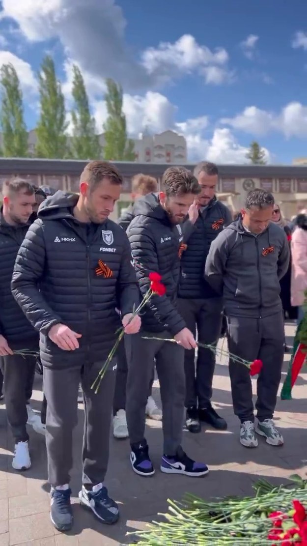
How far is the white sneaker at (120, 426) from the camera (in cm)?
376.2
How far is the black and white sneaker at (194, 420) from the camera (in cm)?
383.2
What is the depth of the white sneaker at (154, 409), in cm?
417.6
